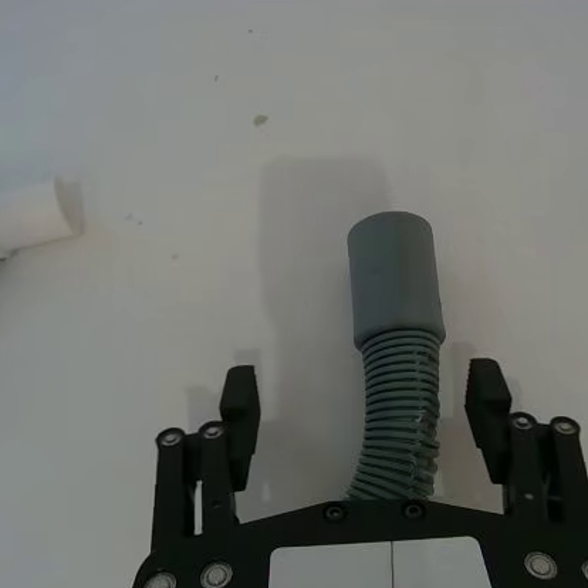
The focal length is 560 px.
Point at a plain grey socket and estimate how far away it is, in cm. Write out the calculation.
Position in the image: (389, 267)
Edges: (351, 281), (436, 275)
Apparent span = √((436 - 351)² + (281 - 275)²) = 85 px
True span ≈ 2.7 cm
Distance = focal length × true span / apparent span = 560 × 2.7 / 85 = 17.8 cm
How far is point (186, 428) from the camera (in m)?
0.194
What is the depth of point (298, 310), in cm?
20.7
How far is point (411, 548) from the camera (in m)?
0.110
